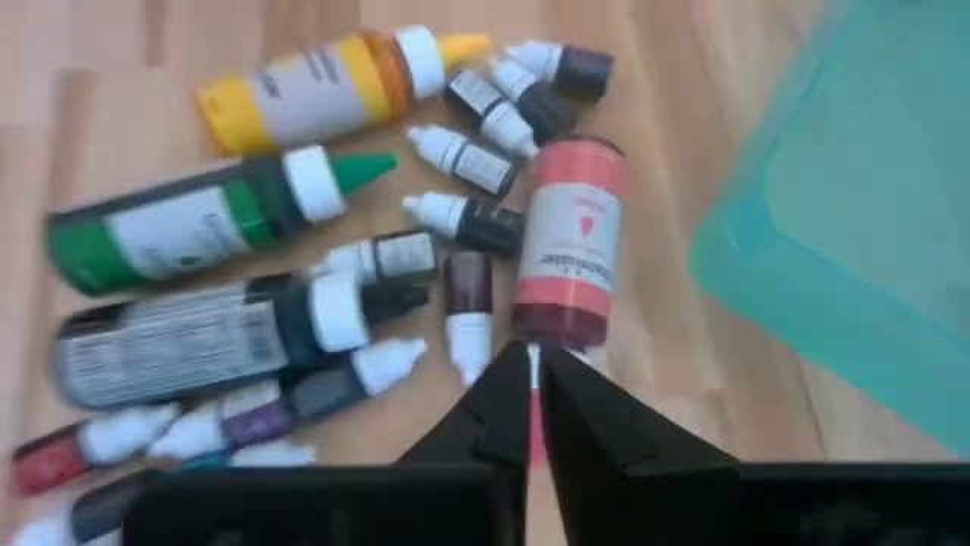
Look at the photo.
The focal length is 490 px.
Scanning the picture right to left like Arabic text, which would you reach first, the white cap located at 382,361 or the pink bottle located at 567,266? the pink bottle
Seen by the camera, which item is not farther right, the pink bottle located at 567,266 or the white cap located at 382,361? the white cap
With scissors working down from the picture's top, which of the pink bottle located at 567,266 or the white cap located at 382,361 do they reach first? the pink bottle
